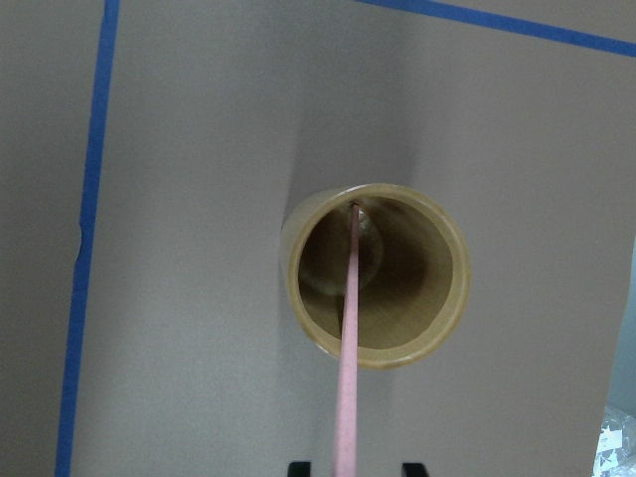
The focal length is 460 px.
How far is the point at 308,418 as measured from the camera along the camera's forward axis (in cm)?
33.4

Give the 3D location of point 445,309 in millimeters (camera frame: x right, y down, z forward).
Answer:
(60, 34, 218)

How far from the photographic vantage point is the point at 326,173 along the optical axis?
0.322 meters

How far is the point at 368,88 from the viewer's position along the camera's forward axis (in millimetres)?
320

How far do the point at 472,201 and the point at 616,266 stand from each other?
5.08 inches

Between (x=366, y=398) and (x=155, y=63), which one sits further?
(x=366, y=398)

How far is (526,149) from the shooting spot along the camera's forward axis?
338 millimetres

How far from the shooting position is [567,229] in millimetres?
347

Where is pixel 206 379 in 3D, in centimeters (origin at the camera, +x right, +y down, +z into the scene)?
(-7.9, 10.0, 32.3)

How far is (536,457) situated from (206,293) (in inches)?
11.22

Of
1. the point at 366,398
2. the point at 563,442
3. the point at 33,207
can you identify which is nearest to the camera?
the point at 33,207

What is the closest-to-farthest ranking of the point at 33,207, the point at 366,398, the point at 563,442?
1. the point at 33,207
2. the point at 366,398
3. the point at 563,442

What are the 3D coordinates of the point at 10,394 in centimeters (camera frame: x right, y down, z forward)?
(-20.7, 10.6, 30.7)

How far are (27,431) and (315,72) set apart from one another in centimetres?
31.4

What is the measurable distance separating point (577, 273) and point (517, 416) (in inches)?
4.71

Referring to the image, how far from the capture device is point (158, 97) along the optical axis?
30.4cm

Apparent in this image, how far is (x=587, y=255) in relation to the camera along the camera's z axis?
0.351 m

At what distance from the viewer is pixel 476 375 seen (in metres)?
0.348

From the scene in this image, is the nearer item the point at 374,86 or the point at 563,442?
the point at 374,86

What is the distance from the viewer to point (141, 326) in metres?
0.315

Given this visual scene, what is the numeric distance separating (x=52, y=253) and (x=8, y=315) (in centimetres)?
5.0

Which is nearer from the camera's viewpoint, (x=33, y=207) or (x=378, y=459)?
(x=33, y=207)

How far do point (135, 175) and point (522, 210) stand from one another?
0.276 meters
